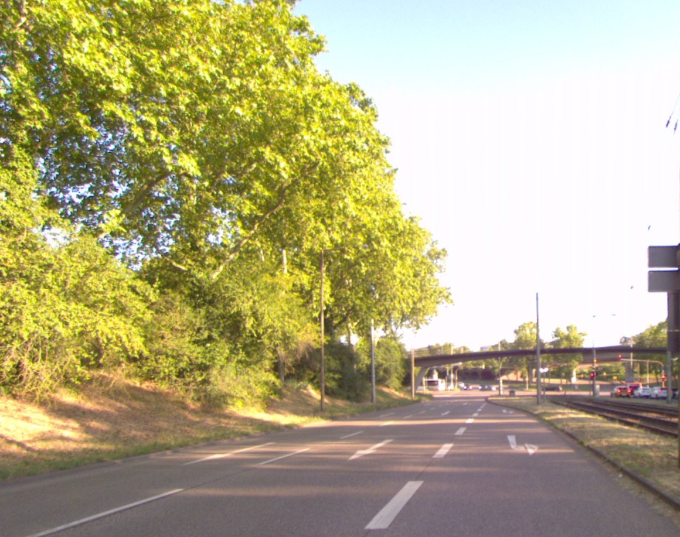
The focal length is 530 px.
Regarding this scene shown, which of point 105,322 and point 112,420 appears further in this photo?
point 112,420

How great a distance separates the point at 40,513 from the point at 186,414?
14964mm

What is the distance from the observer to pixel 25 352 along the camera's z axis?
17.5 metres

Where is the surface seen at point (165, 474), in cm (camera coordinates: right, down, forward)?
(-364, 448, 1230)

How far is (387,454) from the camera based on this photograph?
1320 cm

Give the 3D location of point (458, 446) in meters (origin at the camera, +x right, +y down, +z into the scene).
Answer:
(3.21, 4.82, 13.96)

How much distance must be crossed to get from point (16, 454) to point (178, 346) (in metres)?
11.8

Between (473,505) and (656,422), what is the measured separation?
16278mm

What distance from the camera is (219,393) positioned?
1018 inches

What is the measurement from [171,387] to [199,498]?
692 inches

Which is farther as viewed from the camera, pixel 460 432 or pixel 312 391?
pixel 312 391

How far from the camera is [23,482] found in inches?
463

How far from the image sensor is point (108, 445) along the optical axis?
16503mm

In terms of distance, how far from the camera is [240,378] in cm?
2715

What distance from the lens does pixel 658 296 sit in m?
7.47

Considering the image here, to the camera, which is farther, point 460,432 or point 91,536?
point 460,432

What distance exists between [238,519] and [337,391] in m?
36.5

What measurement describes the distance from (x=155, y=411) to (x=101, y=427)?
4196mm

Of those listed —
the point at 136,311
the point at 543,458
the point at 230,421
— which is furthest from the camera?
the point at 230,421

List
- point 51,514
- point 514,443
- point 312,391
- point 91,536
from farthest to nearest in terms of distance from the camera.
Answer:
point 312,391
point 514,443
point 51,514
point 91,536

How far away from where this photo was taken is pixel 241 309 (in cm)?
2673

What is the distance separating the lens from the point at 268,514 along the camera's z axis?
24.2ft

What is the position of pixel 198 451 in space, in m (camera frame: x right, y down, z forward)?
(-4.10, 5.53, 16.99)
